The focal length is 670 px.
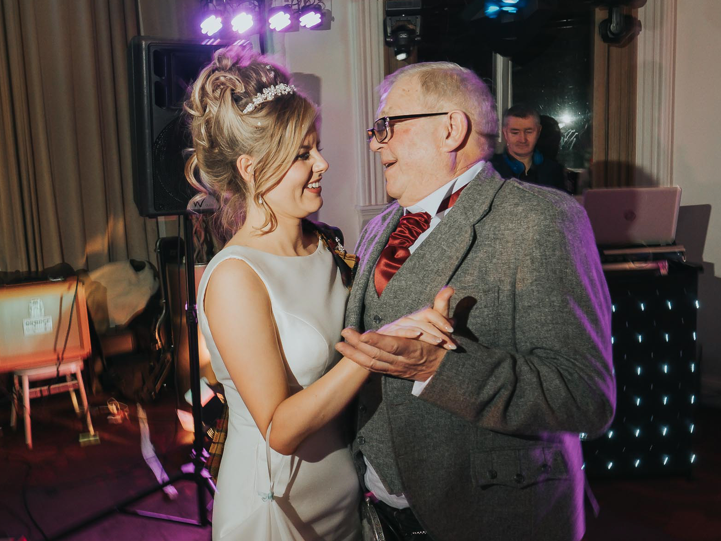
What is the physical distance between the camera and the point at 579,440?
1382 mm

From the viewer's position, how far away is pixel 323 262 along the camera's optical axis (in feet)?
5.38

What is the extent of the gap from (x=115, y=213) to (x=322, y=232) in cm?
394

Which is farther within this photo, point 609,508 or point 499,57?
point 499,57

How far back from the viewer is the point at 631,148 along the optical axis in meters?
4.86

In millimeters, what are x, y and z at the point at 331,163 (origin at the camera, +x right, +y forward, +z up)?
(-201, 4616, 736)

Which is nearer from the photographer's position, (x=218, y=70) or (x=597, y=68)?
(x=218, y=70)

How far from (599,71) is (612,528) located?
3.17 meters

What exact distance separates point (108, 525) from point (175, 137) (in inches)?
72.7

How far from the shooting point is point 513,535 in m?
1.28

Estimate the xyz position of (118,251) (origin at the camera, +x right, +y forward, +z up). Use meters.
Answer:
(-1.93, 5.27, 0.15)

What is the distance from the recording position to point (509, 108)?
14.7 ft

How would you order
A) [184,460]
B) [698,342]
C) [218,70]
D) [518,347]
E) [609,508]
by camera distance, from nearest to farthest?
[518,347] < [218,70] < [609,508] < [184,460] < [698,342]

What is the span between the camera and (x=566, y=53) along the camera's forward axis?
5.04 metres

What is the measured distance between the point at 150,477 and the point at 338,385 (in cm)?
286

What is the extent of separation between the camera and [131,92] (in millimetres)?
2889

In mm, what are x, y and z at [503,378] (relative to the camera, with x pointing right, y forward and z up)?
(235, 1135, -179)

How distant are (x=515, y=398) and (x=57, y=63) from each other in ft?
15.9

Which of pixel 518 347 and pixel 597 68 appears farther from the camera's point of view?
pixel 597 68

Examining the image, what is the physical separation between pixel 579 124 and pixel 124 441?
3.89m

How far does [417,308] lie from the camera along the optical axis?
4.25 ft

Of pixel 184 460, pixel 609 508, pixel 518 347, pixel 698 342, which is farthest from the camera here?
pixel 698 342

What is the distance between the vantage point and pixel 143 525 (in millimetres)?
3133
